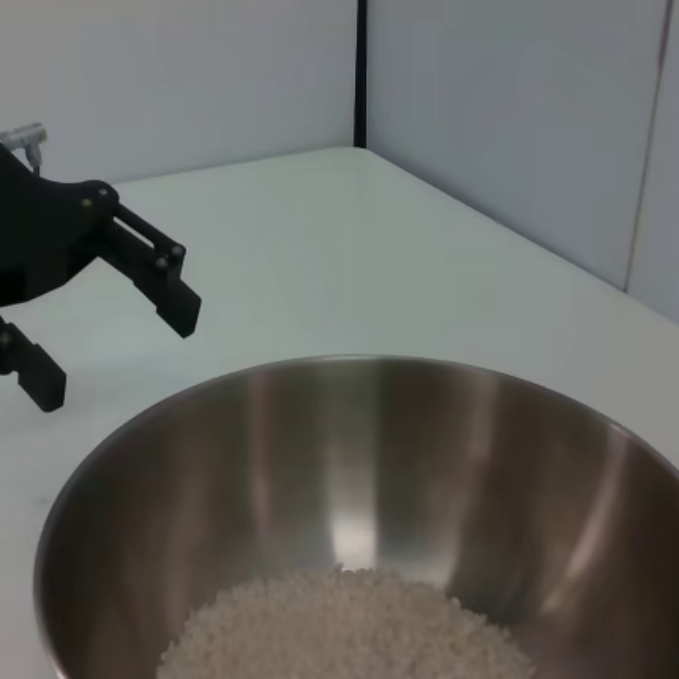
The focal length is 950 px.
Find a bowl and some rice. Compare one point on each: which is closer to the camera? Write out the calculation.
Bowl: at (370, 442), depth: about 41.6 cm
Rice: at (346, 624), depth: about 37.8 cm
Comparison: 37.8 < 41.6
Closer to the camera: rice
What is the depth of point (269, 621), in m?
0.379
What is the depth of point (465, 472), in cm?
39.9
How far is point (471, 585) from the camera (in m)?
0.389
